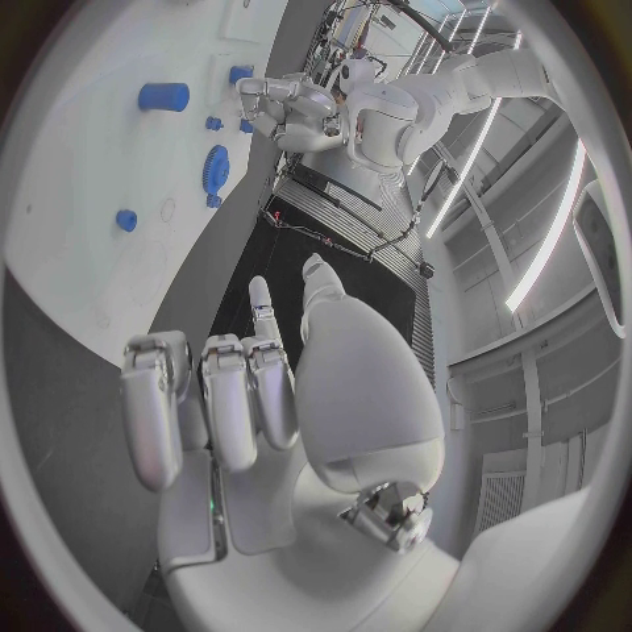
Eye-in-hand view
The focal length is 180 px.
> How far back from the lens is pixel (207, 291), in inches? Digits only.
15.8
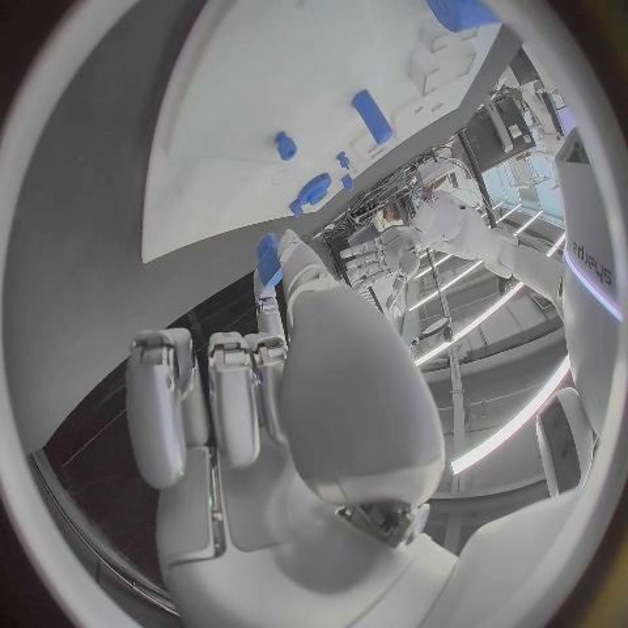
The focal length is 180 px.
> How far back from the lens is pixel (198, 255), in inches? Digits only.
8.8
